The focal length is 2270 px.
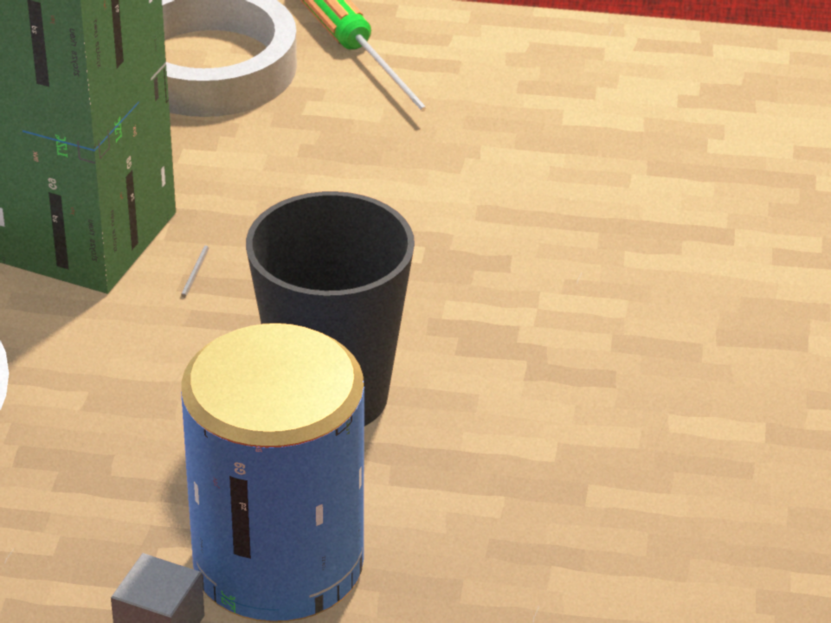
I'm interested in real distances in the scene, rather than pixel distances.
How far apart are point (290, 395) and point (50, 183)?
0.246 metres

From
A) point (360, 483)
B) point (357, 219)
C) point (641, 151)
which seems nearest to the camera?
point (360, 483)

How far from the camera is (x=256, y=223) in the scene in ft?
3.366

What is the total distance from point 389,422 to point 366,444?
18mm

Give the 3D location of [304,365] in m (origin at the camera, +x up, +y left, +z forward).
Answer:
(-0.022, 0.045, 0.925)

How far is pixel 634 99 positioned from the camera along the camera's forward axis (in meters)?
1.270

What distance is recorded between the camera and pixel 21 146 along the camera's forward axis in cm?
109.2

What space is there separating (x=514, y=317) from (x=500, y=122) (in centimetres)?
16.7

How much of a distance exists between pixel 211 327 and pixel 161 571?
7.61 inches

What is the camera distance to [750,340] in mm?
1111

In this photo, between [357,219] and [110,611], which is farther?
[357,219]

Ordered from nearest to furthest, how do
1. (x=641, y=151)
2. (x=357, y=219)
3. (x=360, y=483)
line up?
(x=360, y=483), (x=357, y=219), (x=641, y=151)

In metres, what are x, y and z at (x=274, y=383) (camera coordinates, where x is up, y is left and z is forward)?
(-0.029, 0.057, 0.916)

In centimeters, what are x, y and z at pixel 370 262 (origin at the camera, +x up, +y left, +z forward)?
(2.3, 2.1, 105.6)

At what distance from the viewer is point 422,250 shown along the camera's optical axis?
116.2 centimetres

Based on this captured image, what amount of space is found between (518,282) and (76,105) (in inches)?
9.44

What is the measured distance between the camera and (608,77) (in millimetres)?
1286

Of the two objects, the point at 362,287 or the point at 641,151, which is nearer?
the point at 362,287

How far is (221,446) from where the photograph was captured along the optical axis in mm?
901

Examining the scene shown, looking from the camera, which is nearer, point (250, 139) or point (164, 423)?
point (164, 423)

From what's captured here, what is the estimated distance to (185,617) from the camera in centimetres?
94.5

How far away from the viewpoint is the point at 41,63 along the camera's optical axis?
105.4cm

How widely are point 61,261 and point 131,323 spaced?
50mm
